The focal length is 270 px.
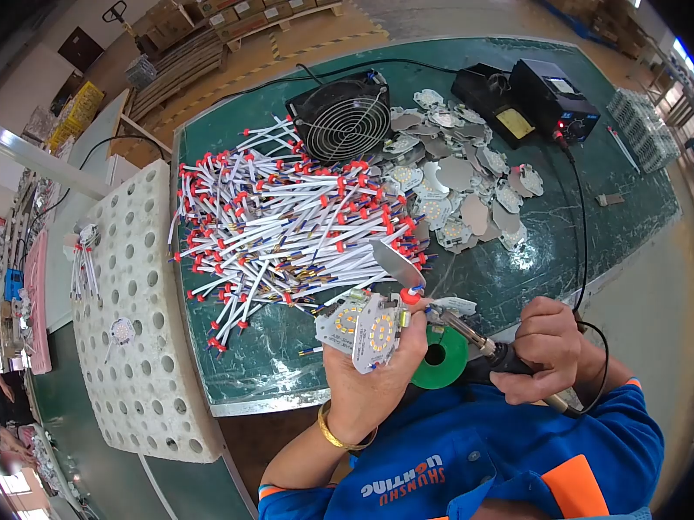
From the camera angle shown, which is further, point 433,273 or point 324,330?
point 433,273

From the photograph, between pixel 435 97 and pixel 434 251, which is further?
pixel 435 97

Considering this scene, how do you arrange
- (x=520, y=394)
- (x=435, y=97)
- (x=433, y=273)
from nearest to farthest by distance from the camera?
(x=520, y=394) < (x=433, y=273) < (x=435, y=97)

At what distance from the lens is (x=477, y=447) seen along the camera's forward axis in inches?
7.54

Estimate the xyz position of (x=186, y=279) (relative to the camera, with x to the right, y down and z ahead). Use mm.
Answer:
(-260, 31, 377)

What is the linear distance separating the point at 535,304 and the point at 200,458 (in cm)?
47.6

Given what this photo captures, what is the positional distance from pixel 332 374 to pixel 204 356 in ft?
0.881

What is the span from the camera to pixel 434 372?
232 millimetres

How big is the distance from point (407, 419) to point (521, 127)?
1.597 ft

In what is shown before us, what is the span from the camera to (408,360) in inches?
6.60

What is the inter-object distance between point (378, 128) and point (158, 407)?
0.543 meters

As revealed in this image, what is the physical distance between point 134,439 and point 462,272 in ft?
2.086

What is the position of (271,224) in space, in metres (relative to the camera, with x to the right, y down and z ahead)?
(-0.092, -0.044, 0.314)

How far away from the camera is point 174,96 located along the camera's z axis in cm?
155.1

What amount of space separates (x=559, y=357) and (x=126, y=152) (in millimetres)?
2733

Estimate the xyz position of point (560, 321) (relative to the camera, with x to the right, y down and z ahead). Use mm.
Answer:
(172, 48, 158)

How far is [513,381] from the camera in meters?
0.157

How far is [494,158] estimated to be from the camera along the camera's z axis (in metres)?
0.324

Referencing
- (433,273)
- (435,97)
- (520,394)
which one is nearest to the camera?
(520,394)

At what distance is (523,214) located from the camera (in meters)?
0.317

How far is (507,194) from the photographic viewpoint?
0.317m

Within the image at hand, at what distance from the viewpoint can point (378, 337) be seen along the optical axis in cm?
15.1
